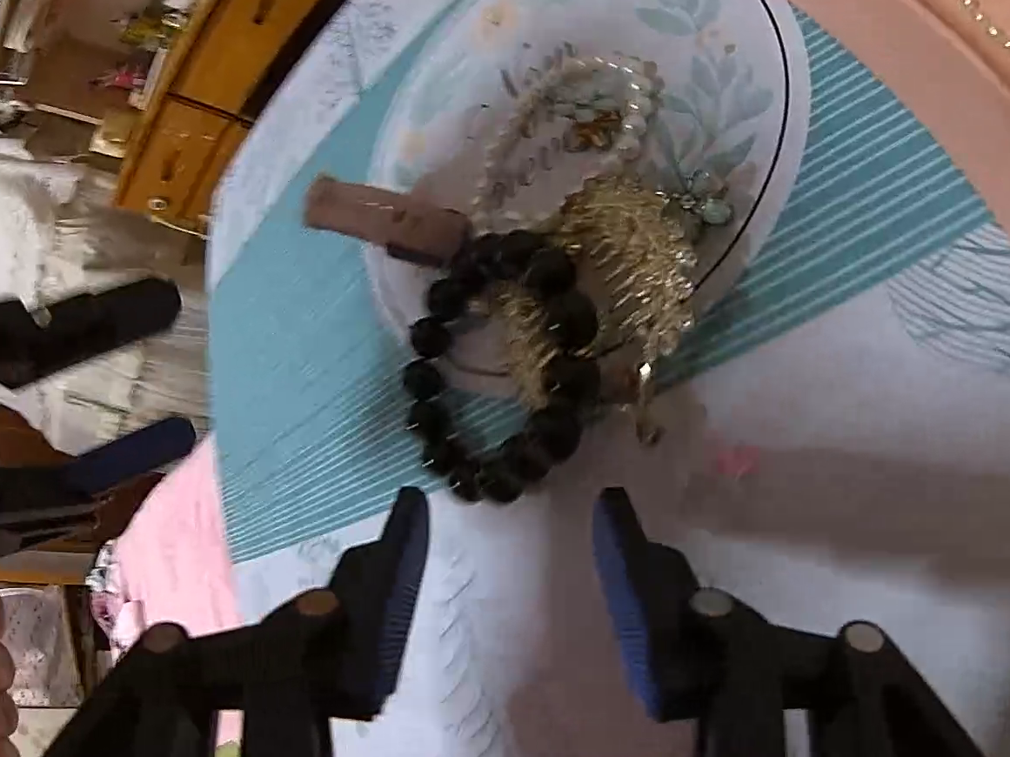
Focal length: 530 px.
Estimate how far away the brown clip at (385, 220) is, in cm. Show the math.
True size ~ 2.0 cm
Edge pixels: (376, 248), (396, 191)
Size in pixels = sqrt((396 - 376)**2 + (248 - 191)**2) = 60 px
Depth = focal length * true size / size in pixels = 530 * 2.0 / 60 = 17.7 cm
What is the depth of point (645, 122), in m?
0.153
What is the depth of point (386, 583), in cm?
8.7
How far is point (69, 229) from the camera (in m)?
0.896
